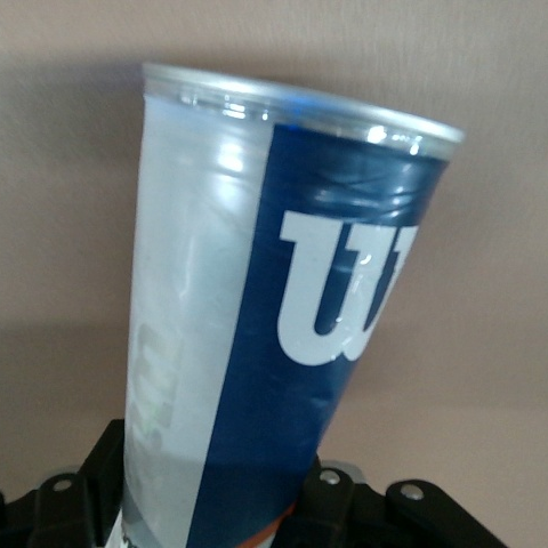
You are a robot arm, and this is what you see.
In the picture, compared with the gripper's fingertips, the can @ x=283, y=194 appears higher.
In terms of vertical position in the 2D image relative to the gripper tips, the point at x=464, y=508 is further down.
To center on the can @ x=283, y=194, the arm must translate right.
